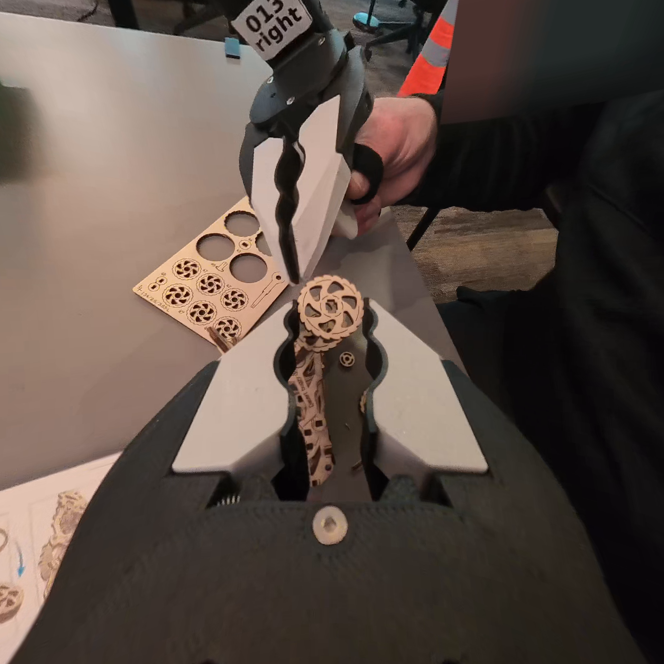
The camera sees the pale wooden model at column 312, row 413 at a depth of 16 centimetres.
Between the spot at pixel column 187, row 246 and the spot at pixel column 375, row 420, the one more in the foreground is the spot at pixel column 375, row 420.
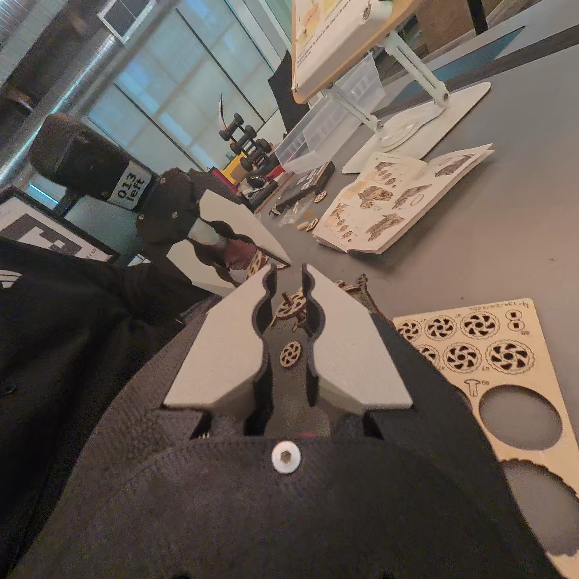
The camera sees the small wheel assembly at column 289, row 308 at a depth of 19 centimetres.
Between the open booklet at column 404, row 203 and the flat wooden sheet at column 469, row 360, the one more in the foreground is the flat wooden sheet.
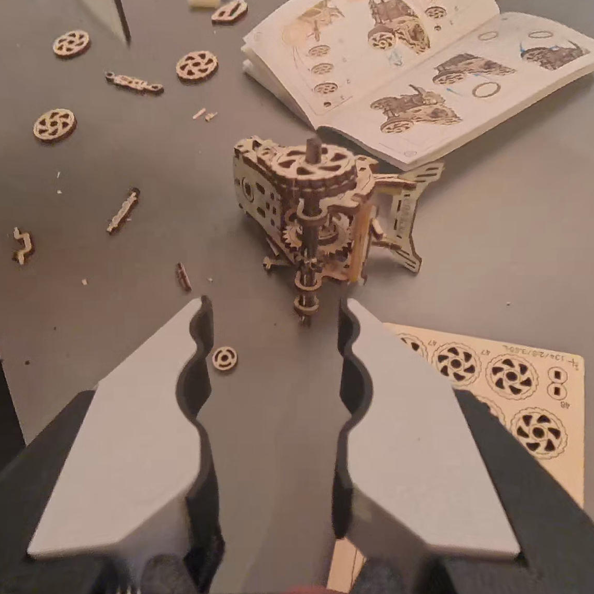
The camera sees the sheet at column 534, row 409 at a depth of 18 centimetres.
Between the model at column 318, row 215 and the spot at pixel column 555, row 83, the one more in the foreground is the model at column 318, row 215.
